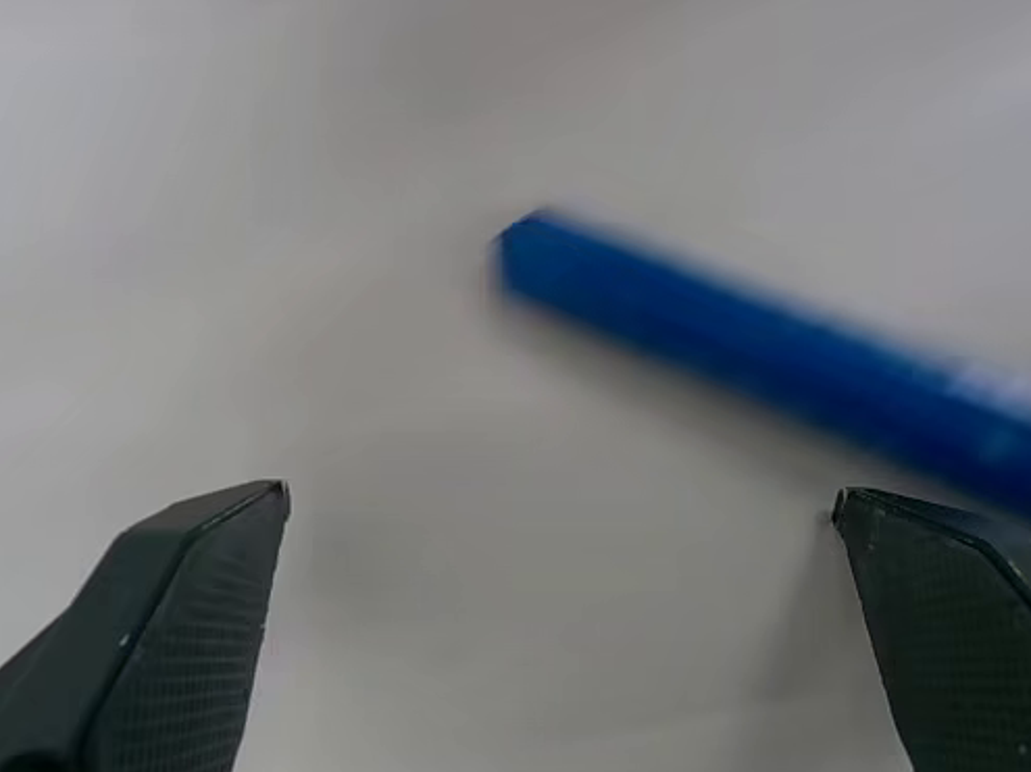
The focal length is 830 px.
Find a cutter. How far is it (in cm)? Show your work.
Location: (825, 386)
Opposite edges: (829, 430), (868, 334)
Size in the image = √((868 - 829)² + (430 - 334)²) = 104 px
Real size ≈ 1.3 cm
Depth = focal length · real size / size in the image = 830 · 1.3 / 104 = 10.4 cm
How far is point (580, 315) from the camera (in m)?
0.110
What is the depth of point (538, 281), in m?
0.110
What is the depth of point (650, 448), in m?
0.106
